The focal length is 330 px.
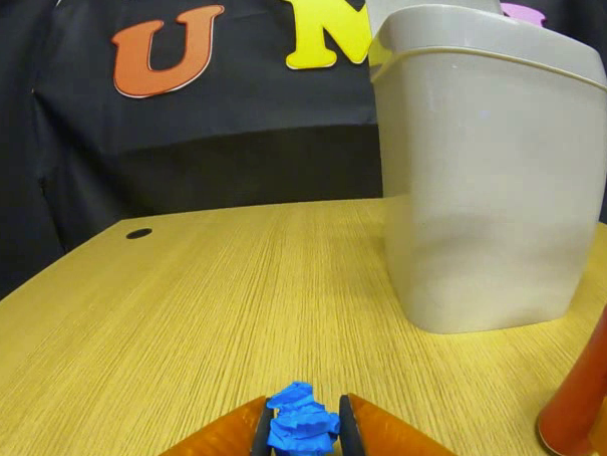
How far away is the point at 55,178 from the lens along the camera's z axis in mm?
654

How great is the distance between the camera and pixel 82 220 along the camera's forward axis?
713 millimetres

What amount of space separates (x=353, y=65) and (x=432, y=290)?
0.600 m

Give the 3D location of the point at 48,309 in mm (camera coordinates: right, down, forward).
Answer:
(-329, 103, 302)

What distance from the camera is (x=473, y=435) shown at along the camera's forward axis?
0.134 metres

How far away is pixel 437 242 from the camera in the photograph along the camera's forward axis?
21.1 centimetres

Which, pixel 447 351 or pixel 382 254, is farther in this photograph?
pixel 382 254

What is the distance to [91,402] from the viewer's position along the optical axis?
17.0 cm

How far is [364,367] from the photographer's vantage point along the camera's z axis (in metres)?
0.212

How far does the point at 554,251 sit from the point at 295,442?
0.780 ft

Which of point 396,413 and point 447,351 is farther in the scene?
point 447,351

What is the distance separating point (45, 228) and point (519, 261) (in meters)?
0.966

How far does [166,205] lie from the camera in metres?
0.704

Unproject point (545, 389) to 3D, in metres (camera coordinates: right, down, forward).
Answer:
(0.178, 0.124, 0.155)

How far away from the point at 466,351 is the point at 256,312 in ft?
0.637

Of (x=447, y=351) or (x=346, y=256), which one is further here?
(x=346, y=256)

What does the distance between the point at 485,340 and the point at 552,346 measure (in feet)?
0.222

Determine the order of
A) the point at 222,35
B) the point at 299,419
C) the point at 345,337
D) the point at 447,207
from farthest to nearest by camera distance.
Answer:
the point at 222,35 → the point at 345,337 → the point at 447,207 → the point at 299,419

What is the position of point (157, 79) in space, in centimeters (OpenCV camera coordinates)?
(-33.8, -40.7, 62.4)

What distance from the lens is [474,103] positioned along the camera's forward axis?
0.168m

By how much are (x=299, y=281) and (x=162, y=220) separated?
0.442 m

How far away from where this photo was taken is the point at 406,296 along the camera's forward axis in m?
0.259

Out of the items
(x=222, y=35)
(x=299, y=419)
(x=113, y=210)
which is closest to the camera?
(x=299, y=419)
